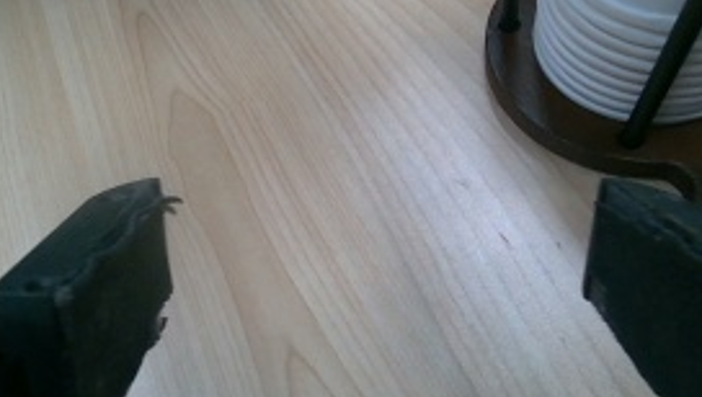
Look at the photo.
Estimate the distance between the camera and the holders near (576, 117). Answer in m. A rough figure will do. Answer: 0.20 meters.
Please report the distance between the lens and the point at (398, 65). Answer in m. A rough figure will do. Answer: 0.23 meters.
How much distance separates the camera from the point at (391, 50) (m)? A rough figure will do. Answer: 0.24 meters.
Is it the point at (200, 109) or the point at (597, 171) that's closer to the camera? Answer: The point at (597, 171).
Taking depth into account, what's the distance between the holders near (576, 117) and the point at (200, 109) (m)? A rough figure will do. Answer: 0.15 meters.
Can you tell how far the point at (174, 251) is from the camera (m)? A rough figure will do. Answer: 0.21 meters.
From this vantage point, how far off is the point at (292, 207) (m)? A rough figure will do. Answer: 0.21 meters.
